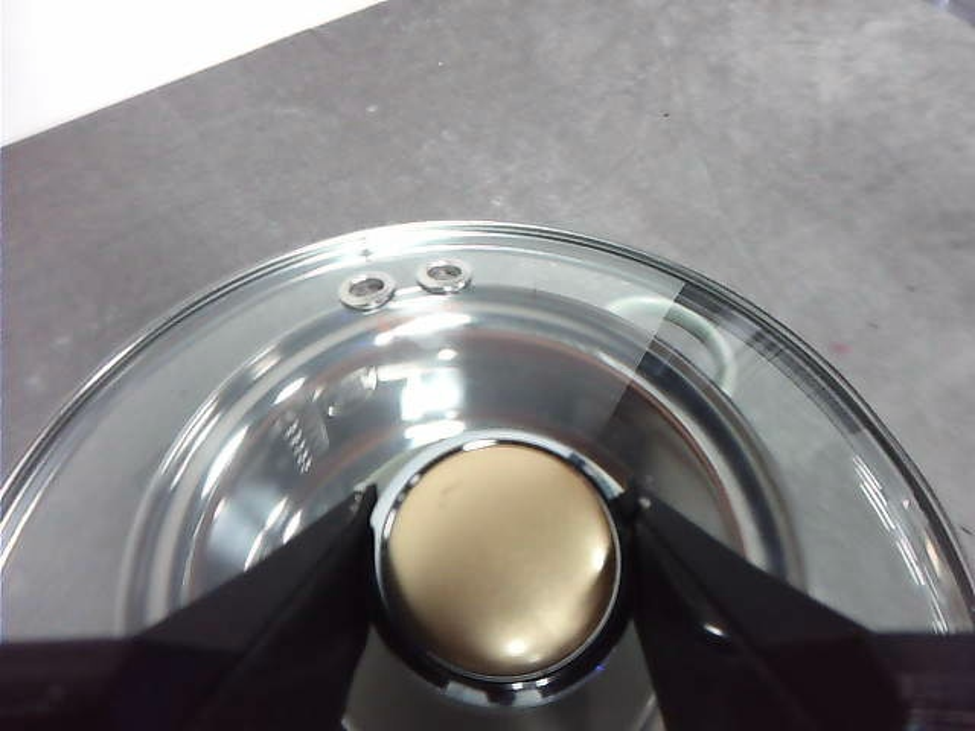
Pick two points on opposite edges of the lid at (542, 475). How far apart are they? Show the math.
True size: about 19.7 cm
Opposite edges: (11, 478), (917, 473)
Size in pixels = sqrt((917 - 11)^2 + (478 - 473)^2) = 906 px
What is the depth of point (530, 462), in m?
0.114
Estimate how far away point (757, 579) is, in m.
0.092
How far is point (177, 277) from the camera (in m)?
0.486
